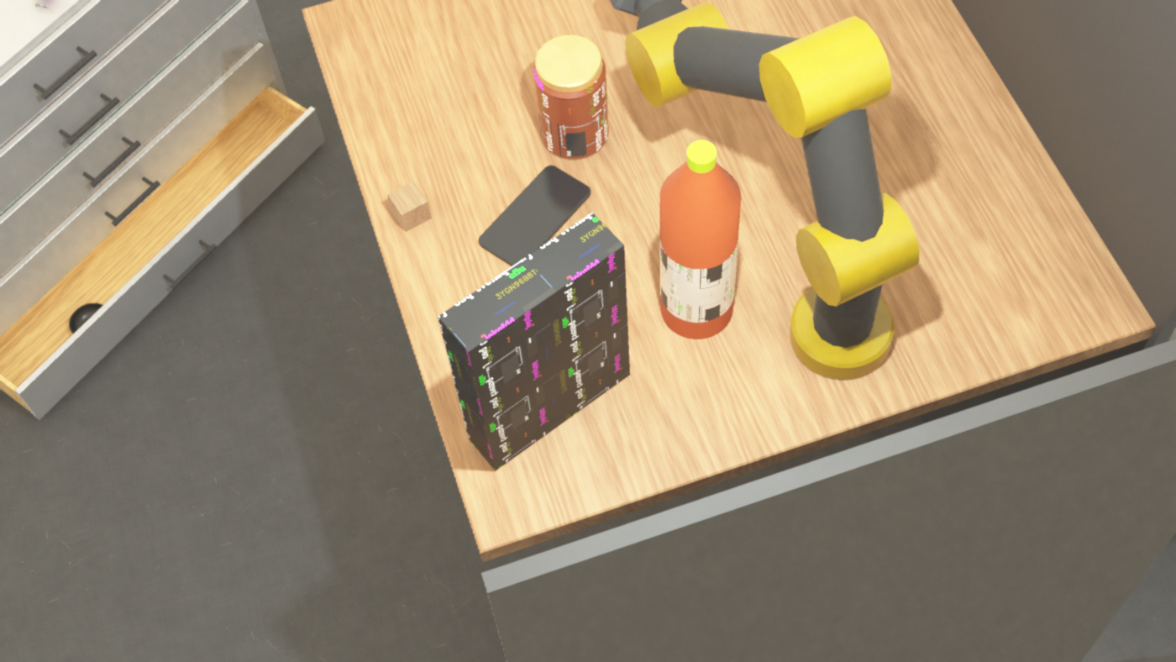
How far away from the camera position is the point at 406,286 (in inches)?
73.83

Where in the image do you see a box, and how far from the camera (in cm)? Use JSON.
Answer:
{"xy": [540, 340], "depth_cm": 158.7}

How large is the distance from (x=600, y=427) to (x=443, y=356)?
8.33 inches

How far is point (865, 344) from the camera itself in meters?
1.765

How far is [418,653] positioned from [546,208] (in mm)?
972

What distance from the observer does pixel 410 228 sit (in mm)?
1915

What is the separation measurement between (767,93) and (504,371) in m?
0.395

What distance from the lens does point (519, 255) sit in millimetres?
1881

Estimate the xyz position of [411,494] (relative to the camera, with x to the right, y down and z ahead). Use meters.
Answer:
(-0.314, 0.291, 2.703)

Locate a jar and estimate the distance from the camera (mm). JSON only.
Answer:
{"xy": [571, 97], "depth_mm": 1850}

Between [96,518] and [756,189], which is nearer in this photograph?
[756,189]

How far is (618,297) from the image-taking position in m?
1.635

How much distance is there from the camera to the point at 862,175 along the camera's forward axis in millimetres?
1565

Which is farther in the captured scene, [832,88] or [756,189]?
[756,189]

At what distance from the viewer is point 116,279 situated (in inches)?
115.82

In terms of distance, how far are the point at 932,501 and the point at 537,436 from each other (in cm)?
45.9

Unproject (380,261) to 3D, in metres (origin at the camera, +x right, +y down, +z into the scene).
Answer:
(-0.404, -0.135, 2.957)

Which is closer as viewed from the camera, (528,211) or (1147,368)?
(1147,368)

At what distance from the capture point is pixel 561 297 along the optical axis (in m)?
1.551
